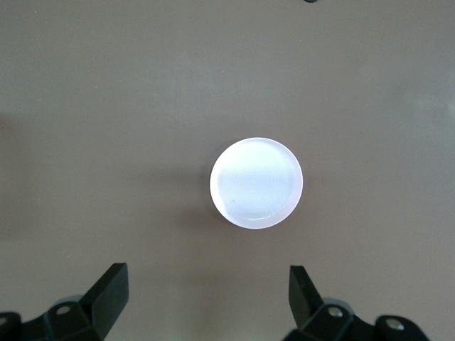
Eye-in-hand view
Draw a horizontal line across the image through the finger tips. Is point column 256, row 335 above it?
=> No
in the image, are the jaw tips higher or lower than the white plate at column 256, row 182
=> Lower
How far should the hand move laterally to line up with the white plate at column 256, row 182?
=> Right by 7.0 cm
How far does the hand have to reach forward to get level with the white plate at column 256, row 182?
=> 39.9 cm
